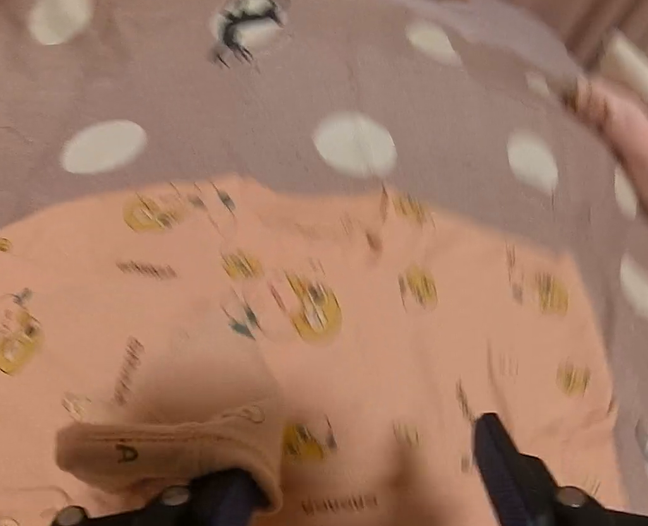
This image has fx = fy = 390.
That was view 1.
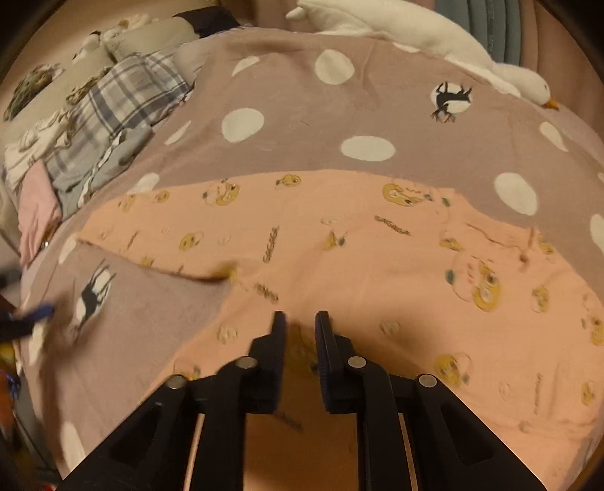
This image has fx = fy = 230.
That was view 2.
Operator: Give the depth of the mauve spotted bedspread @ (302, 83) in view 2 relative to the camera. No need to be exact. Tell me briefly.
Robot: I'd estimate 0.30 m.
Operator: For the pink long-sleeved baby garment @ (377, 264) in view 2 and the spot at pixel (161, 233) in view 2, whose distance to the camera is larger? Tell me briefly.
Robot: The more distant is the spot at pixel (161, 233) in view 2.
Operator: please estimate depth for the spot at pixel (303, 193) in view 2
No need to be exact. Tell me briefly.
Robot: 0.21 m from the camera.
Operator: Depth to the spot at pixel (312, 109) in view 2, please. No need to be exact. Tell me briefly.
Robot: I'd estimate 0.30 m.
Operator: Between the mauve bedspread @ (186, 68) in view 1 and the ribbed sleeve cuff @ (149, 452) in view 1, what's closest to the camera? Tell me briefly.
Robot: the ribbed sleeve cuff
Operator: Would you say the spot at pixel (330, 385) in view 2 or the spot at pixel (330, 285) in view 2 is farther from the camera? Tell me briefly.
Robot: That's the spot at pixel (330, 285) in view 2.
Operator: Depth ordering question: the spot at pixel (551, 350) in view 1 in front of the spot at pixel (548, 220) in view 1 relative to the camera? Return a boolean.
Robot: true
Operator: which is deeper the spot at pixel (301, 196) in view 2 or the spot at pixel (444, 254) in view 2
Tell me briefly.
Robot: I think the spot at pixel (301, 196) in view 2.
